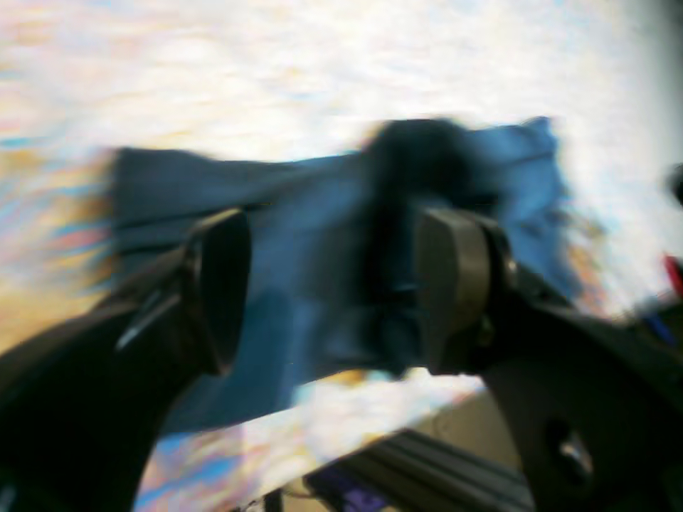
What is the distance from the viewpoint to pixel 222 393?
0.215 meters

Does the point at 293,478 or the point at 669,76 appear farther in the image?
the point at 669,76

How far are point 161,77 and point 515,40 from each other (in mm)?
428

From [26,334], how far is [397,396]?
0.742 feet

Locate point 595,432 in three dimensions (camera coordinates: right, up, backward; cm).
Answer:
(4.1, -2.9, -6.2)

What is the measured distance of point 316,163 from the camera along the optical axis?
0.899 ft

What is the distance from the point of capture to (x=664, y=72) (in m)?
0.802

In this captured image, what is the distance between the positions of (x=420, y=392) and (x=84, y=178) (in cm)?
26.2

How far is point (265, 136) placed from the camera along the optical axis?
0.255 meters

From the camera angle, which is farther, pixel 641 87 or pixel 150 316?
pixel 641 87

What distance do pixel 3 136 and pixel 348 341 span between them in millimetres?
216

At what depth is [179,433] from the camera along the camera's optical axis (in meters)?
0.201

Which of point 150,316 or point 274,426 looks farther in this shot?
point 274,426

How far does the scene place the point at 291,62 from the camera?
0.902ft

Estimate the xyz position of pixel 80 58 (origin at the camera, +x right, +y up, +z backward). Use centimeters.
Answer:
(-13.5, 10.2, -20.1)

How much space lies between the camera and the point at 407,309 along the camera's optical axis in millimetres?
289

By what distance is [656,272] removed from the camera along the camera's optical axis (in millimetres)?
633
